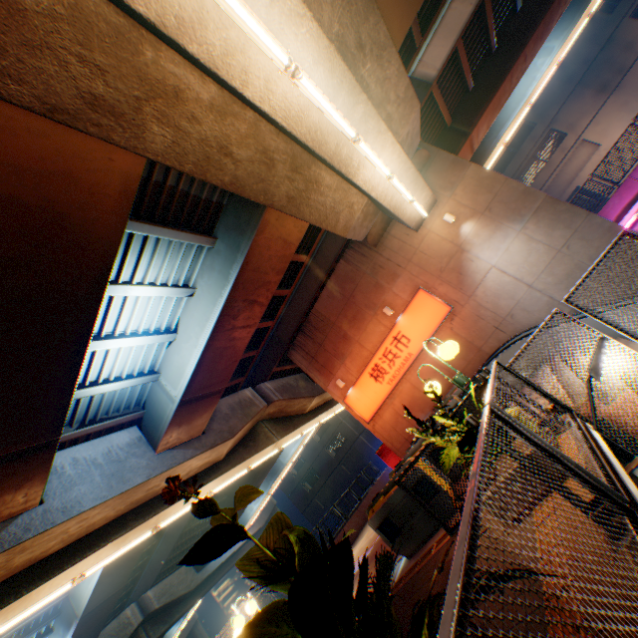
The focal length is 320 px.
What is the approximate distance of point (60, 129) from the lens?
456 centimetres

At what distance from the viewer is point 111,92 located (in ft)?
13.4

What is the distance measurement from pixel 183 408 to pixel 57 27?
10.2m

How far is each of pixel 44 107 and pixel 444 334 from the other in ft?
44.3

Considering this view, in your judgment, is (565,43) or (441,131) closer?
(441,131)

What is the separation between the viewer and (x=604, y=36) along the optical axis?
29125 mm

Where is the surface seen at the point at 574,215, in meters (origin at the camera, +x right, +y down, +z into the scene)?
(9.05, -3.65, 11.29)

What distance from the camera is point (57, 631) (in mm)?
16641

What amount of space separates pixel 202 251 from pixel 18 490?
7.63 metres

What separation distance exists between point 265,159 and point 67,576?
12512mm

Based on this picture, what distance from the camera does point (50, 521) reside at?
8.39m

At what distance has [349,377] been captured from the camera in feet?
52.5

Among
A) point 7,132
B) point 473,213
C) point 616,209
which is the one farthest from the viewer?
point 616,209

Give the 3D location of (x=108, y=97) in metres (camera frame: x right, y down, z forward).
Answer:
(-2.70, -2.84, 4.08)

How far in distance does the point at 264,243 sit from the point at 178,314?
3859 mm

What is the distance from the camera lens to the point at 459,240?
1320 cm

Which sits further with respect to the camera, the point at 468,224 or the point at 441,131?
the point at 441,131

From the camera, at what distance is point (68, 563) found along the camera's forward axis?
29.4ft

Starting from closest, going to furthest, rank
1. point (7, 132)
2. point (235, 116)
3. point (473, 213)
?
point (7, 132) → point (235, 116) → point (473, 213)

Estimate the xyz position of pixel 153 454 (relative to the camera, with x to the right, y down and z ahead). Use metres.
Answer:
(-5.93, 4.83, 11.40)

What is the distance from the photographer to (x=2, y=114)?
4070 millimetres

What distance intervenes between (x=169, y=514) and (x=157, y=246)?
10.1 meters

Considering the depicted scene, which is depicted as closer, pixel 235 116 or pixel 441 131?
pixel 235 116
